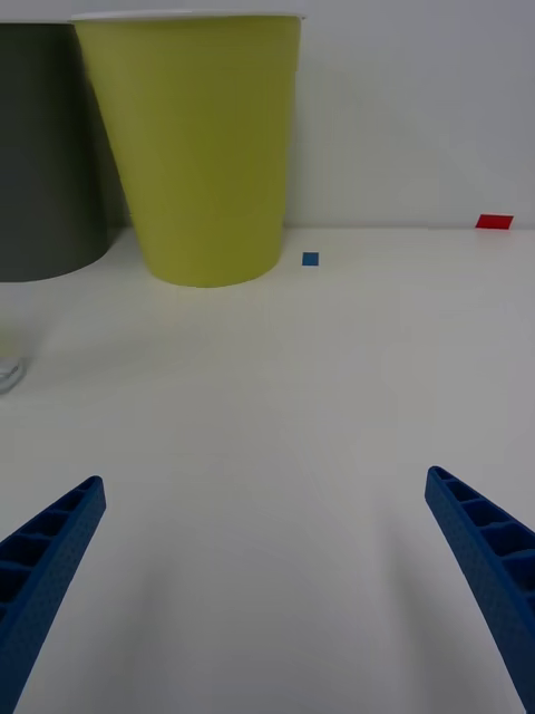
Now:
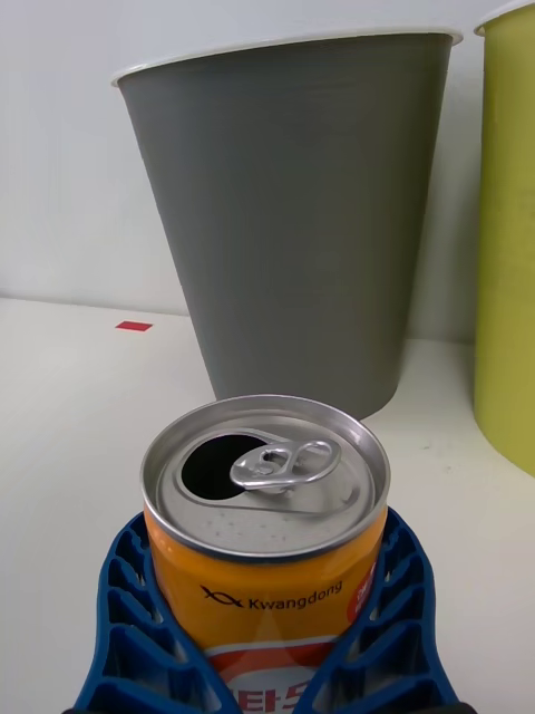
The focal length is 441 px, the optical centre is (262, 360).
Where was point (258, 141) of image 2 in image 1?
out of view
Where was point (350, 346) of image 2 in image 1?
[51, 218]
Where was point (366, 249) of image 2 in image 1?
[40, 153]
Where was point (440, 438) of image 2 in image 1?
[121, 273]
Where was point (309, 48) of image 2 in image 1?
out of view
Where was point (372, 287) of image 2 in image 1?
[54, 178]
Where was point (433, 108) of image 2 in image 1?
[64, 67]
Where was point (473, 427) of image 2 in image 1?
[142, 266]
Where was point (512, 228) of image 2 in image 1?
[110, 138]
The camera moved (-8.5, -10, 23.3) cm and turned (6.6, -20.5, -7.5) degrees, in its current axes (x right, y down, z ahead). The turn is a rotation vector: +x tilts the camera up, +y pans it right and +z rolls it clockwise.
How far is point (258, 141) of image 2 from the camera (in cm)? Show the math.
Same point in image 1: out of view, so can't triangulate
Estimated depth ≈ 20.7 cm
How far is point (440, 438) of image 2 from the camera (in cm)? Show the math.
Same point in image 1: (121, 273)
Lens distortion: small
Without the rotation = (121, 273) rotated by (-6.6, 20.5, 7.5) degrees = (292, 321)
Disparity in x = 292 − 440 = -148 px
Pixels from centre = 292 − 262 = 30 px
Depth = (focal length × move right − pixels from centre × move ahead) / disparity = (441 × (-8.5) − 30 × 23.3) / (-148) = (-3748.5 − 699) / (-148) = -4447.5 / (-148) = 30.1 cm
